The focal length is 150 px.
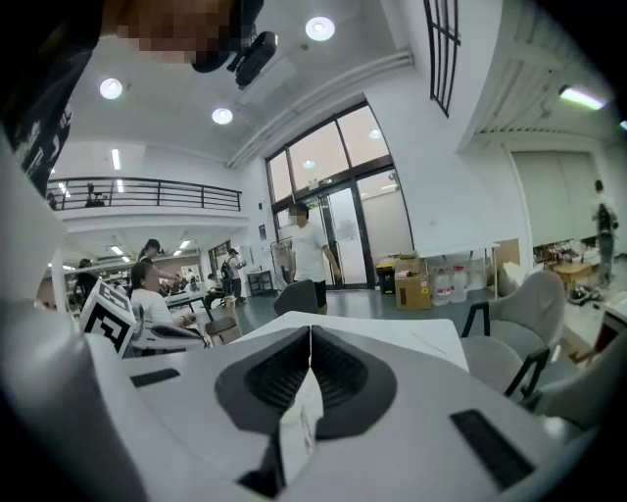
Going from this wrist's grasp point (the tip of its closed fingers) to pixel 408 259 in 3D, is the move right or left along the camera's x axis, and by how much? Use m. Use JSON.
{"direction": "right", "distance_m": 1.545}

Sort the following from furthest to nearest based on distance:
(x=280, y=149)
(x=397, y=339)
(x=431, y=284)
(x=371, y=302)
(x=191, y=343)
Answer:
(x=280, y=149), (x=371, y=302), (x=431, y=284), (x=397, y=339), (x=191, y=343)

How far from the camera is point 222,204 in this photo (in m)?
4.078

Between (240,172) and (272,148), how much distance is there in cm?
150.2

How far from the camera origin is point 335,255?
3420 millimetres

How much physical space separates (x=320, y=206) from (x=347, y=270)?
5.351 ft

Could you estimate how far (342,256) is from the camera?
10.968 feet

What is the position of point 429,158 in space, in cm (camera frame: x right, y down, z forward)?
(204.9, -167.1, 192.6)

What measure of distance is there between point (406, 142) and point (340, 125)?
5.642 ft

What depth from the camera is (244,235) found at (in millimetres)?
4714

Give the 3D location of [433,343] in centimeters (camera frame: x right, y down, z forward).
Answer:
(31.5, 23.3, 28.6)

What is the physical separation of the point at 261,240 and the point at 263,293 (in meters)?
1.641

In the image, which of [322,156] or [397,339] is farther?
[322,156]

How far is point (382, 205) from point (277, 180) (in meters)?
3.042

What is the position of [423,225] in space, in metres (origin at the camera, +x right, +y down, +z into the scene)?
(1.920, -0.482, 2.188)

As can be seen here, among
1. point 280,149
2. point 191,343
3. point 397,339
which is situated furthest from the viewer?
point 280,149

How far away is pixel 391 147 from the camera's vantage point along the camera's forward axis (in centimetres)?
226.5

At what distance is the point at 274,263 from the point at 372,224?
2.735 meters

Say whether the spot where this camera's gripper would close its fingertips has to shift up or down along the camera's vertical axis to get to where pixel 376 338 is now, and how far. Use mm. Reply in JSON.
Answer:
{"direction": "down", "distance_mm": 200}

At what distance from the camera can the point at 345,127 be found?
2.872m

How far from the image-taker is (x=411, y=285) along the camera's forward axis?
1782mm

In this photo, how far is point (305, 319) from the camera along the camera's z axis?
2.057ft

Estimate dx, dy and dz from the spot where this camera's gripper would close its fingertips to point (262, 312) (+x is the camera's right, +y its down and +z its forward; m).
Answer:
(-1.070, 1.200, 2.876)

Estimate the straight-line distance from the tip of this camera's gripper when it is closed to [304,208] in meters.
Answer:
1.775

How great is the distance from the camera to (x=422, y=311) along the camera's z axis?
1.680 m

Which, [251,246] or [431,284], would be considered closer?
[431,284]

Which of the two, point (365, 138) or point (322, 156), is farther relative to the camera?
point (322, 156)
